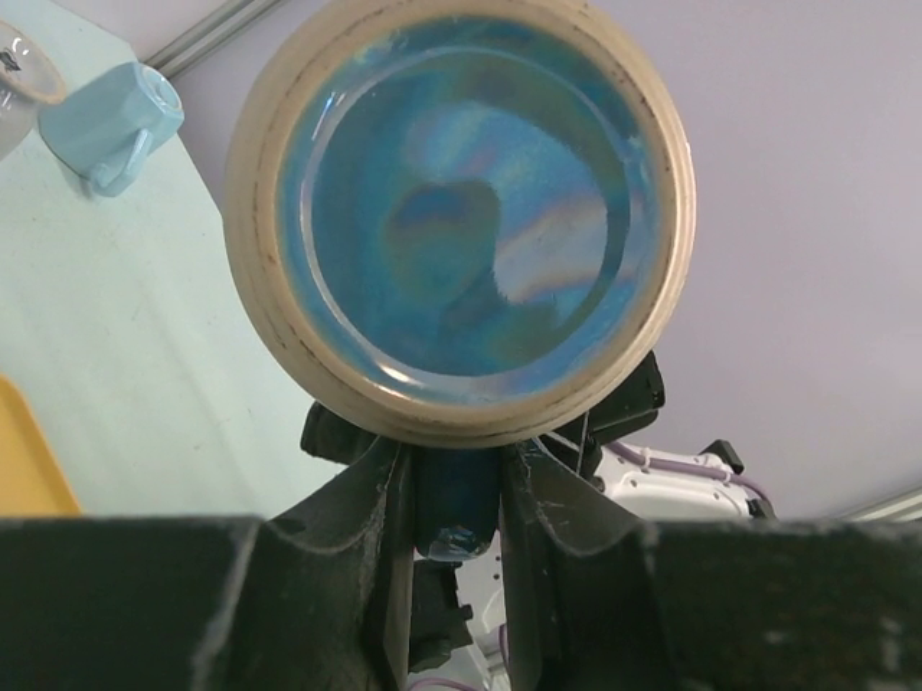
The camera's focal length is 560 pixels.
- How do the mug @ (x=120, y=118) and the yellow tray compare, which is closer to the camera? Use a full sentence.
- From the camera's viewpoint, the closer of the mug @ (x=120, y=118) and the yellow tray is the yellow tray.
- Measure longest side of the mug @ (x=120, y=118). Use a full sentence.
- Judging from the image, the mug @ (x=120, y=118) is about 12.5cm long.
